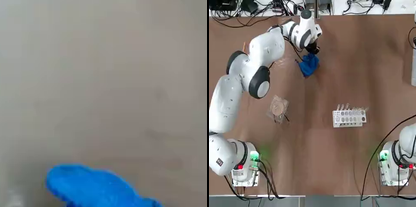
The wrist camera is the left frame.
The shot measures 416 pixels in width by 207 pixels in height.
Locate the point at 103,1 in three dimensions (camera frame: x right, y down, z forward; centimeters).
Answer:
(0.1, -6.0, 19.7)

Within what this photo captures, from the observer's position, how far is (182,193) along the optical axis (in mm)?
183

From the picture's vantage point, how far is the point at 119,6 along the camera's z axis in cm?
19.6

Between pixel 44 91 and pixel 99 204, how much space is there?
0.294 ft

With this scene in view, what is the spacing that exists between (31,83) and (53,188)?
0.08m

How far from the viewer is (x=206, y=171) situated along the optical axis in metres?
0.18

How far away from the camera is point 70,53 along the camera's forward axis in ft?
0.64

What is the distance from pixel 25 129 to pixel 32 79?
0.095ft

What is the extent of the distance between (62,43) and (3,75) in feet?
0.13

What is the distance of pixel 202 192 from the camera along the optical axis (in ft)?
0.60

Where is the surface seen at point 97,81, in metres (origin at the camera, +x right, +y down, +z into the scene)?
(-0.003, -0.012, 0.192)

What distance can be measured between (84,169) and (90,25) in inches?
3.63

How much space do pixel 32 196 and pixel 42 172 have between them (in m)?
0.01

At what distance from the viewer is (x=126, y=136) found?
7.37 inches

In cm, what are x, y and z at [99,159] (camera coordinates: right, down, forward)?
(-0.2, 3.3, 18.8)

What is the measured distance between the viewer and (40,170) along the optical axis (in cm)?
19.0

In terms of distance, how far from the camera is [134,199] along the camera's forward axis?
0.12m

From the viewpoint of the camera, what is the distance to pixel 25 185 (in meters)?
0.19
